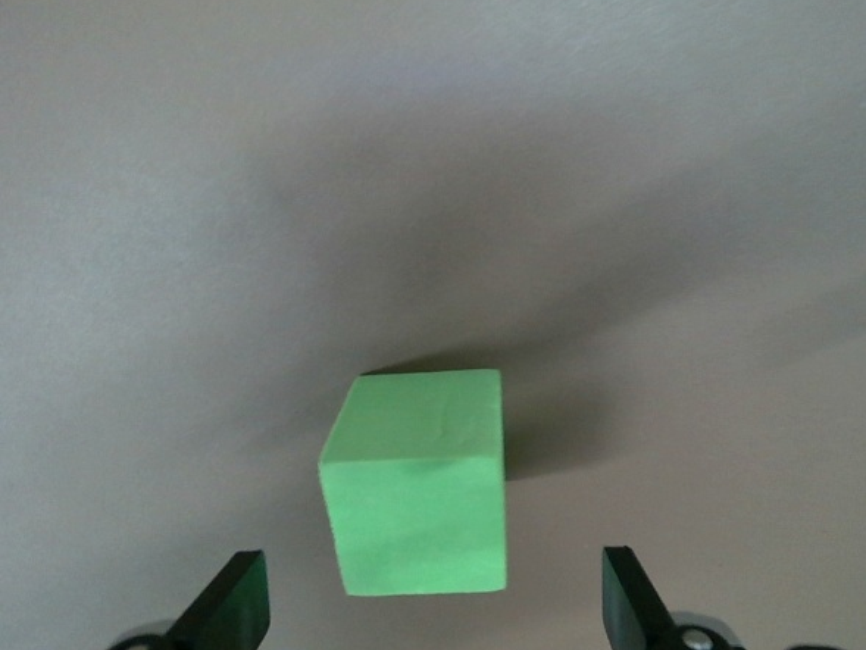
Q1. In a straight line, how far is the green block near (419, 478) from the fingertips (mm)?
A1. 26

